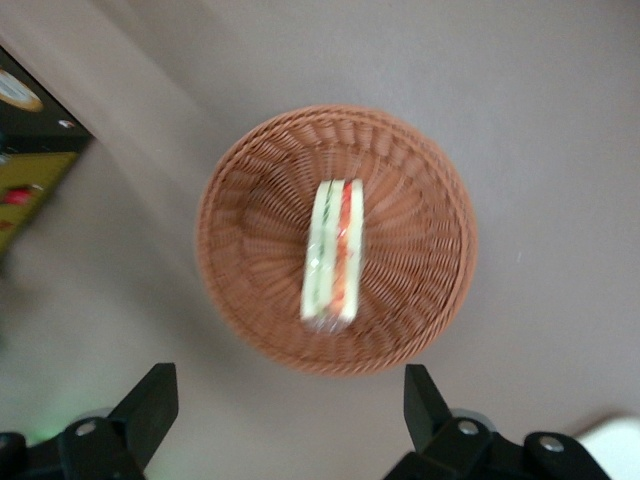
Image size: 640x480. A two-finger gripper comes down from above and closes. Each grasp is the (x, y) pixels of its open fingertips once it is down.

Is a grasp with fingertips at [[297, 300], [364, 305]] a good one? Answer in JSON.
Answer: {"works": true}

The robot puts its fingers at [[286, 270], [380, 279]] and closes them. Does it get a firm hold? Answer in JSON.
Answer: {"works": true}

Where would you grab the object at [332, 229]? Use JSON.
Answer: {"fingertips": [[293, 262], [373, 263]]}

